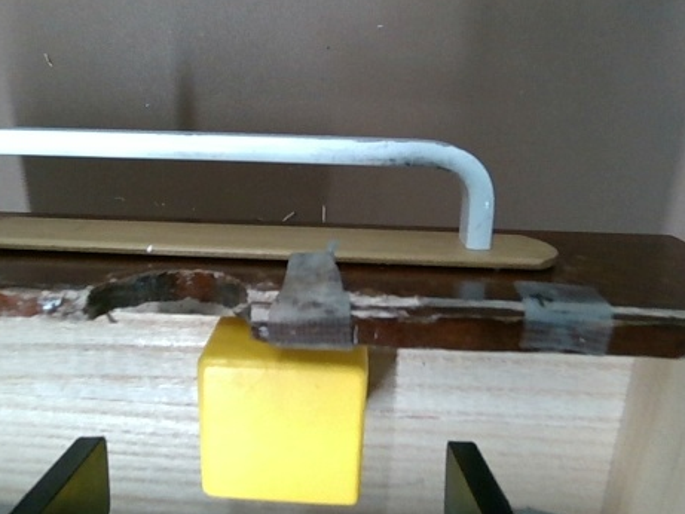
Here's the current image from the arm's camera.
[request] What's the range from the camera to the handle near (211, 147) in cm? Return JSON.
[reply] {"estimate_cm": 15.8}
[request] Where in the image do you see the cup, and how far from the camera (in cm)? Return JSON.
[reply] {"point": null, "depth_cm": null}
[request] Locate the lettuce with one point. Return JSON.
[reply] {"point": null}
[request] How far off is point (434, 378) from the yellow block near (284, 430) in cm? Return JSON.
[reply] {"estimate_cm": 6.4}
